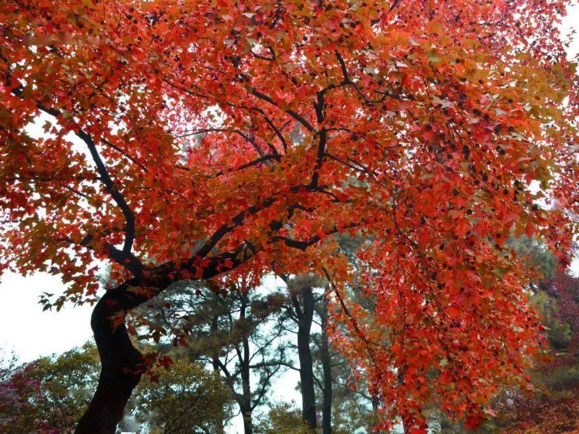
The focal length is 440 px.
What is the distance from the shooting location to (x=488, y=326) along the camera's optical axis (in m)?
4.89

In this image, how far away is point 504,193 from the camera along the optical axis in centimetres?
293

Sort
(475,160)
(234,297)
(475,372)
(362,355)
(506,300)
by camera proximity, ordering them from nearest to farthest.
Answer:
(475,160) → (475,372) → (506,300) → (362,355) → (234,297)

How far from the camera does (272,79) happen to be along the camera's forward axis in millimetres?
4539

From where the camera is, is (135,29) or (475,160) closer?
(475,160)

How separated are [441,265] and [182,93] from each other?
404 centimetres

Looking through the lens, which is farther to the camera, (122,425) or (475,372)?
(122,425)

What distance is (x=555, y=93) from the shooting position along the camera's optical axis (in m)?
3.51

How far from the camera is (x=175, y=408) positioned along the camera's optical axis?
9080 millimetres

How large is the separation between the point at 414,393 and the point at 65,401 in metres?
7.80

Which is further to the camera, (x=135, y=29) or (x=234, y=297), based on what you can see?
(x=234, y=297)

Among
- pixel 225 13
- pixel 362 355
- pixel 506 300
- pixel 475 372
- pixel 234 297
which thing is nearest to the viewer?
pixel 225 13

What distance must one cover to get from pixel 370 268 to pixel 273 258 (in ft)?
9.48

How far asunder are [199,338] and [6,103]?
9.54 meters

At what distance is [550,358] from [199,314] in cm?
1137

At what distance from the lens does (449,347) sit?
12.8 ft

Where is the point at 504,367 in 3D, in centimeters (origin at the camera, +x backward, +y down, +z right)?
(-499, 172, 246)

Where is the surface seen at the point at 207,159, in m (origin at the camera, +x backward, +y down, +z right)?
(-8.67, -1.12, -1.60)

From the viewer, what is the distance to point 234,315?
1574cm

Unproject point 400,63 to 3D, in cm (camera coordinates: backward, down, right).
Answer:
(-288, -101, 73)

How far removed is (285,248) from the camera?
561 cm

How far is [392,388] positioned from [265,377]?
11.9 meters

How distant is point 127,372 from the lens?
5.37 meters
